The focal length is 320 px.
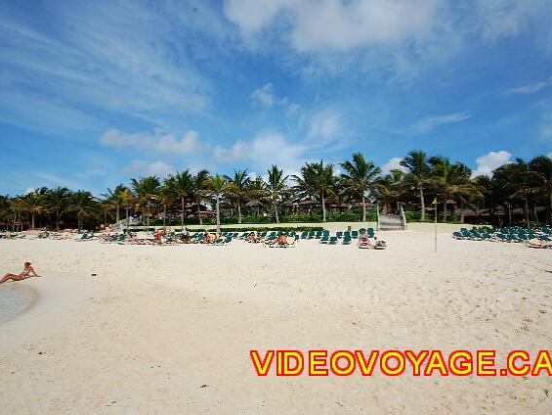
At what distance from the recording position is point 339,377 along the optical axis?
440 cm

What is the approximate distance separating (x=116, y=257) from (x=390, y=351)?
50.2 feet

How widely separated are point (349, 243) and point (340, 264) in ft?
23.9

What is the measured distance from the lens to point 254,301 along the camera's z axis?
805 cm

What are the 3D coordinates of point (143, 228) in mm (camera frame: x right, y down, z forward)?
(-16823, 2678, 39920)

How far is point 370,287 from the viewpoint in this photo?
879 centimetres

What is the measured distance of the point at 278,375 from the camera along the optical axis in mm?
4476

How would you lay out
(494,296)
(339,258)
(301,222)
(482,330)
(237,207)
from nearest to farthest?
(482,330)
(494,296)
(339,258)
(301,222)
(237,207)

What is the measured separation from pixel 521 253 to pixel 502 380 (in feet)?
42.3

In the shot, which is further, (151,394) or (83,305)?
(83,305)

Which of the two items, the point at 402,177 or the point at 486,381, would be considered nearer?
the point at 486,381

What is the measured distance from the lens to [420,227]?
28.8m

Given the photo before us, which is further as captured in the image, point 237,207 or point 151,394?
point 237,207

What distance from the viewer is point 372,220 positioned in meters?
32.5

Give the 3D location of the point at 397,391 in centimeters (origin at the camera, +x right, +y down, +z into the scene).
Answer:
(150, 227, 402)

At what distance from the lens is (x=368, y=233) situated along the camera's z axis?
21.3 metres

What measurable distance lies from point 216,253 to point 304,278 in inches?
306

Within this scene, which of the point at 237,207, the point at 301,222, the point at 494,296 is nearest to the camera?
the point at 494,296

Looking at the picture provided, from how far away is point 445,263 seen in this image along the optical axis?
1183cm

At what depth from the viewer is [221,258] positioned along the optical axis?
1488cm

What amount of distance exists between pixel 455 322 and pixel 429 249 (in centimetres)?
1141

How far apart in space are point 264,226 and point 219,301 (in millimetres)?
25457

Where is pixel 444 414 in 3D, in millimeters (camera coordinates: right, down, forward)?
(1819, 2243, 3541)
